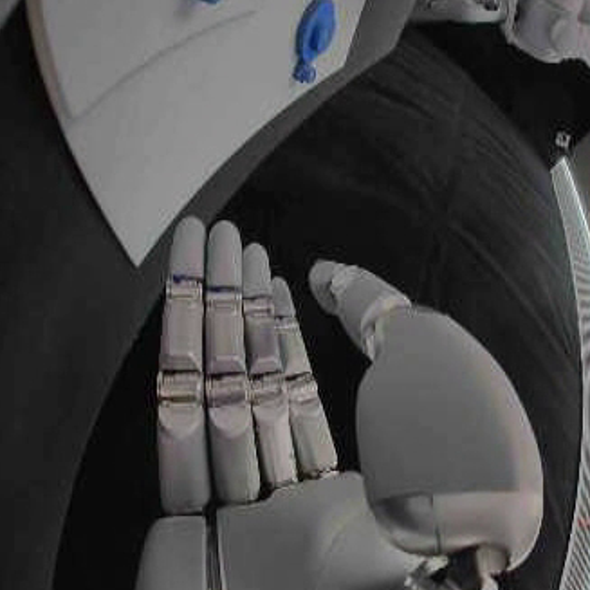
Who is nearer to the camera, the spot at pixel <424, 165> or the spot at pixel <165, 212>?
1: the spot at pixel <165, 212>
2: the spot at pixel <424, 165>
1: the spot at pixel <165, 212>
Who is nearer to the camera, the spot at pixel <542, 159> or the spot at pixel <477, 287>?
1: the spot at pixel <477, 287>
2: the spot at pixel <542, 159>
1: the spot at pixel <477, 287>
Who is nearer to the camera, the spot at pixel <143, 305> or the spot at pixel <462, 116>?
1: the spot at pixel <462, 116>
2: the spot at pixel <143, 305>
2: the spot at pixel <143, 305>
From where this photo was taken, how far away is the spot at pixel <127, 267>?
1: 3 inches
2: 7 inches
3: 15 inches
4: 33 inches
2: 7 inches
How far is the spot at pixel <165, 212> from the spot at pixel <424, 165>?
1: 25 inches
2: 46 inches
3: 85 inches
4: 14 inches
2: 46 inches
